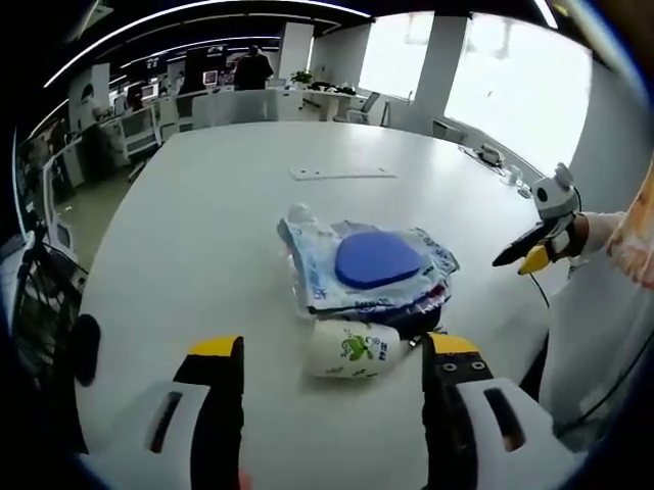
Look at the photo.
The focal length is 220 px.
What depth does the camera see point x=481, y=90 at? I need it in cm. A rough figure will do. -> 162 cm
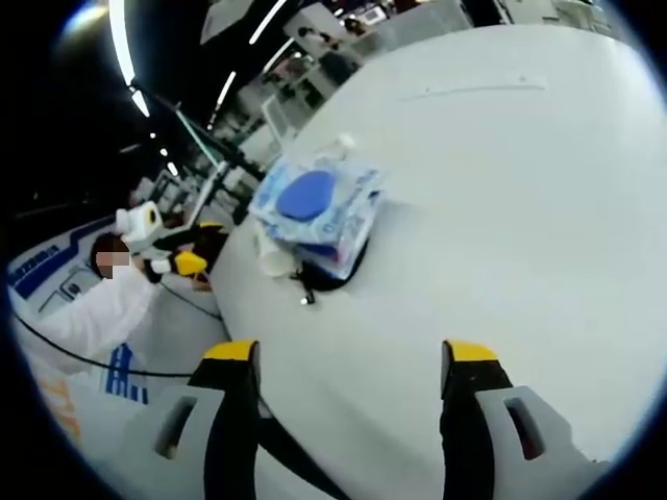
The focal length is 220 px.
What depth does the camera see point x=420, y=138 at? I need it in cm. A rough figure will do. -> 28 cm
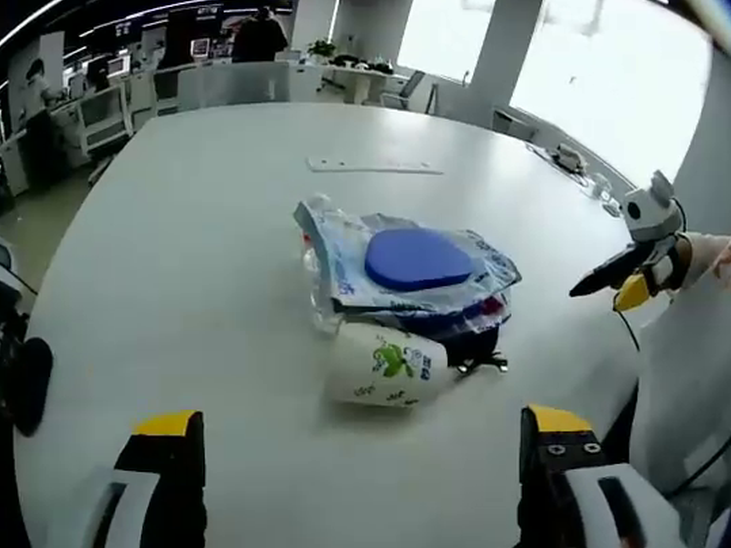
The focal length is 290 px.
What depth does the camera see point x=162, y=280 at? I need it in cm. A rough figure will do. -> 25 cm
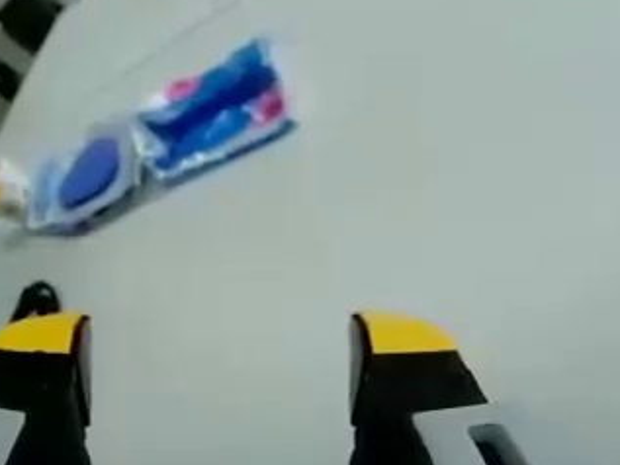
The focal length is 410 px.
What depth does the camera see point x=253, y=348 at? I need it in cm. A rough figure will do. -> 22 cm
